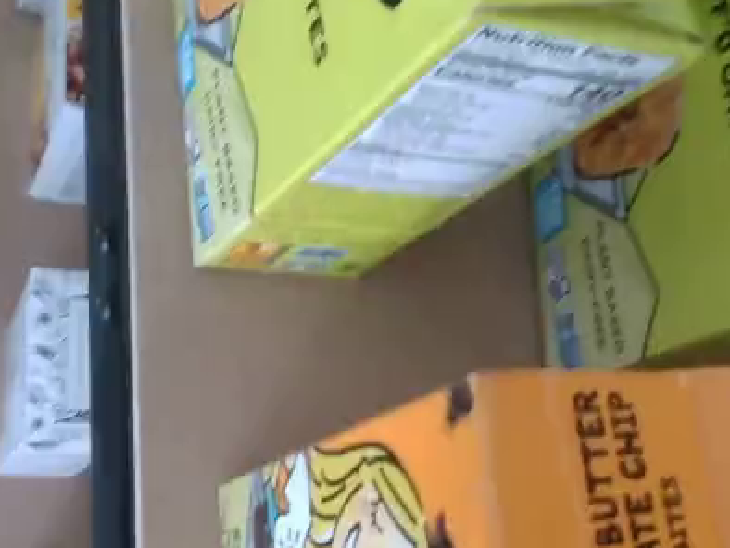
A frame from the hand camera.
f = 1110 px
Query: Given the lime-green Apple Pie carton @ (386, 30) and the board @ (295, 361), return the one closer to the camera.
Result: the lime-green Apple Pie carton
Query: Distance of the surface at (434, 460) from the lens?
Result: 17.0cm
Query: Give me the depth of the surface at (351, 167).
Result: 23.9cm
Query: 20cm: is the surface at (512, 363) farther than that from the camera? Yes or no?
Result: yes
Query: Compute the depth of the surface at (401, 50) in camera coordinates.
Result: 20.0cm
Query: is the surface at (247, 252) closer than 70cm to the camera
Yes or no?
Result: yes
